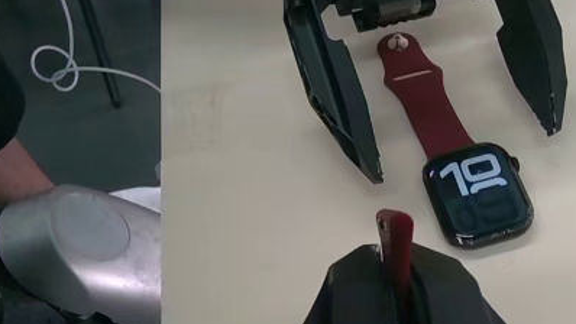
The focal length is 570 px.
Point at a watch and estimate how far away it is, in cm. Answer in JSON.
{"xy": [475, 187], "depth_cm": 21.7}
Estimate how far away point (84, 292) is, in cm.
36.6
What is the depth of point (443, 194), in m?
0.218
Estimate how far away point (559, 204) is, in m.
0.227
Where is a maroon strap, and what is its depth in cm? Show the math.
Pixel: (413, 78)
Opposite edges: (402, 104), (442, 84)
Apparent span = sqrt((442 - 402)^2 + (104 - 84)^2) = 45 px
Physical span ≈ 2.1 cm
Depth = focal length * physical span / apparent span = 570 * 2.1 / 45 = 26.6 cm
